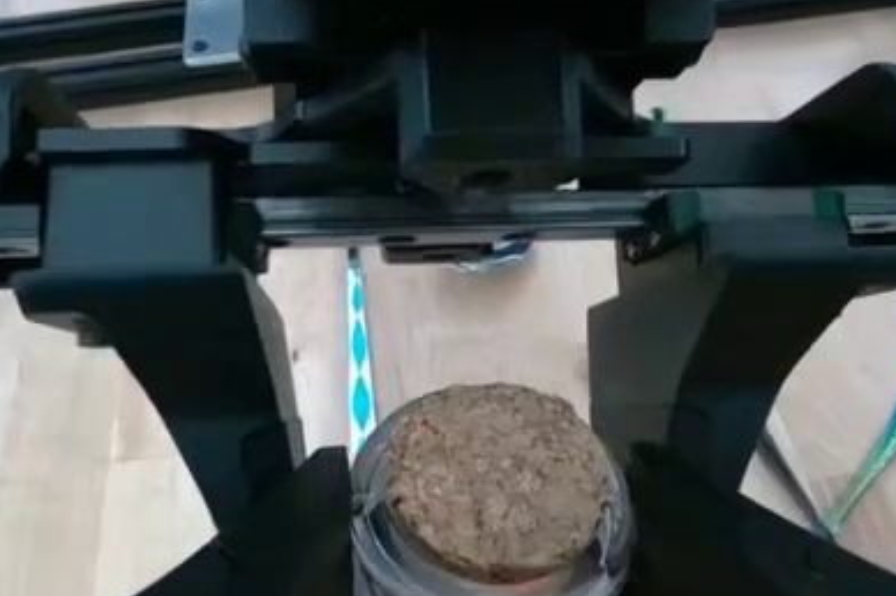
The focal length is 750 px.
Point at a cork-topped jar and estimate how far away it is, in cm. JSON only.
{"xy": [488, 483], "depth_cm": 9.4}
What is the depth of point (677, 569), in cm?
8.3
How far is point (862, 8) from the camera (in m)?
0.444
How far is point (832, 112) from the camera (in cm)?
11.1
